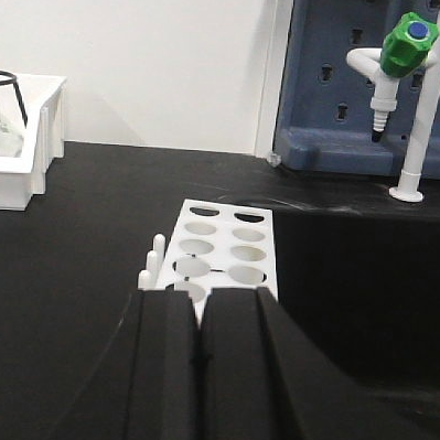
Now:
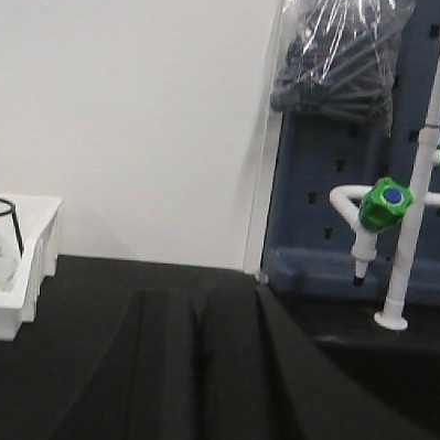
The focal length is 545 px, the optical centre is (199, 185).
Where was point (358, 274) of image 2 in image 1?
[377, 127]
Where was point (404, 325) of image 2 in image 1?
[420, 198]
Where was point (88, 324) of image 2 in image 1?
[99, 197]
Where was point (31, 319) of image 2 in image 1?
[41, 192]
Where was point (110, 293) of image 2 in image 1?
[120, 172]
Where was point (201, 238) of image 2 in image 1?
[210, 121]
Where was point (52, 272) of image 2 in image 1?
[60, 154]
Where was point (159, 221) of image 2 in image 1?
[167, 103]
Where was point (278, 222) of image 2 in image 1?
[290, 100]
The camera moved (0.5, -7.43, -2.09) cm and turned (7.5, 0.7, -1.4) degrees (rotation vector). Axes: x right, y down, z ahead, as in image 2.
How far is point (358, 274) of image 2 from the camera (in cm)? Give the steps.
Same point in image 1: (377, 127)
Lens distortion: small
Without the rotation = (377, 127) rotated by (-7.5, -0.7, 1.4) degrees = (369, 203)
Disparity in y = 203 − 274 = -71 px
Pixels from centre = 203 − 185 = 18 px
Depth = (focal length × move down − pixels from centre × move ahead) / disparity = (545 × (-7.43) − 18 × (-2.09)) / (-71) = (-4049.35 − (-37.62)) / (-71) = -4011.73 / (-71) = 56.5 cm
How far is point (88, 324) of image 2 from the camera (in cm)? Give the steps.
Same point in image 1: (99, 197)
Lens distortion: small
Without the rotation = (99, 197) rotated by (-7.5, -0.7, 1.4) degrees = (90, 267)
Disparity in y = 267 − 324 = -57 px
Pixels from centre = 267 − 185 = 82 px
Depth = (focal length × move down − pixels from centre × move ahead) / disparity = (545 × (-7.43) − 82 × (-2.09)) / (-57) = (-4049.35 − (-171.38)) / (-57) = -3877.97 / (-57) = 68.0 cm
